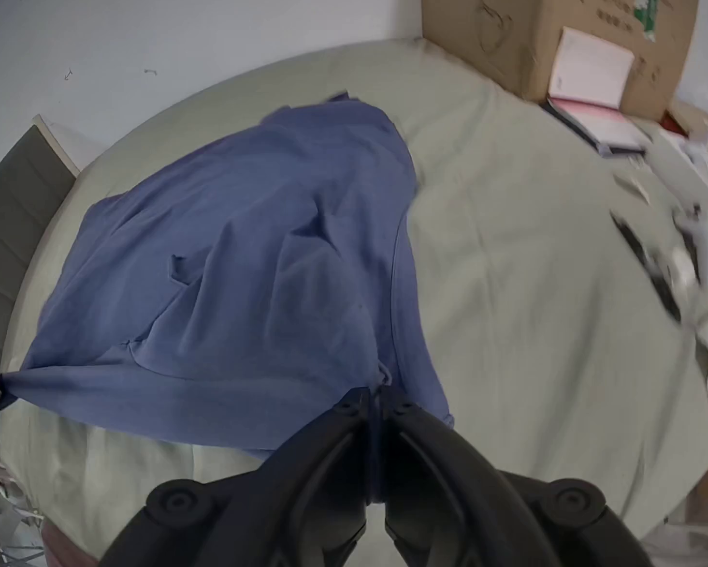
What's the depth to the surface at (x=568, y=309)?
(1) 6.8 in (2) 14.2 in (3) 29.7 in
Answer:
1
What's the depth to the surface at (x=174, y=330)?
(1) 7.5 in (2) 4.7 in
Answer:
1
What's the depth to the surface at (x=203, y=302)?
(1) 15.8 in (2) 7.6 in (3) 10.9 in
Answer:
2
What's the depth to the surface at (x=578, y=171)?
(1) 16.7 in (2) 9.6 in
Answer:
2
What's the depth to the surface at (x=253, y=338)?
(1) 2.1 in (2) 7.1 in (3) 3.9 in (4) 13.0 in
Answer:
2
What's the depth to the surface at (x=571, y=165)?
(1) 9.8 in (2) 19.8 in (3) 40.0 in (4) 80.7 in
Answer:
1
